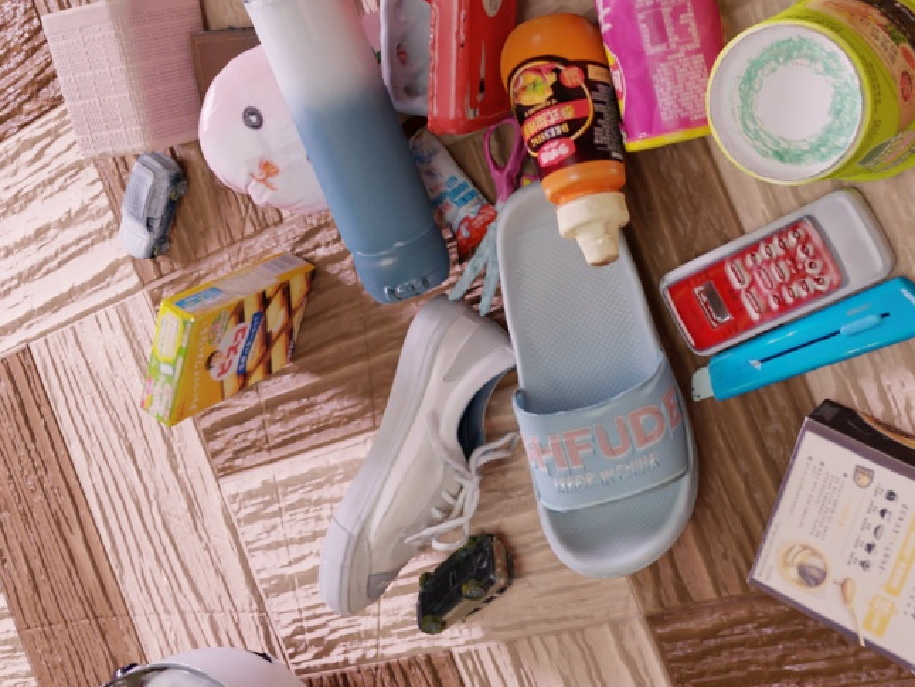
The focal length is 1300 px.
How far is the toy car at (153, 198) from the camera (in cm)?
101.5
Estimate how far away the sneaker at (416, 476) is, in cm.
87.4
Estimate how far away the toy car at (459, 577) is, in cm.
89.9
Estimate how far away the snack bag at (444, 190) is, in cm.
86.1
